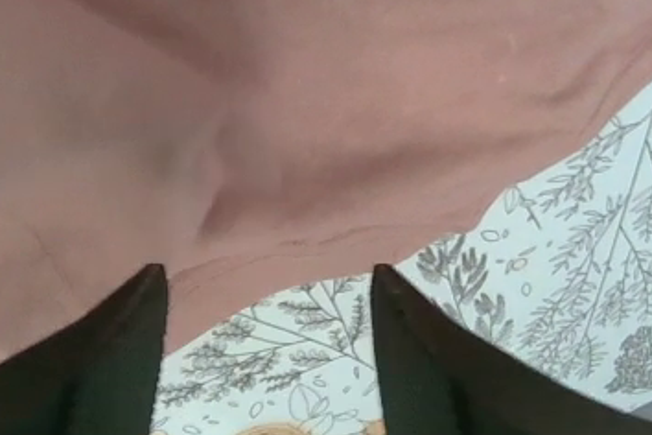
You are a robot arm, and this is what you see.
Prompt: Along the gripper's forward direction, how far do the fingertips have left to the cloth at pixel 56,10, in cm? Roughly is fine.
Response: approximately 7 centimeters

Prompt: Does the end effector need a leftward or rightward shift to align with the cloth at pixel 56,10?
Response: left

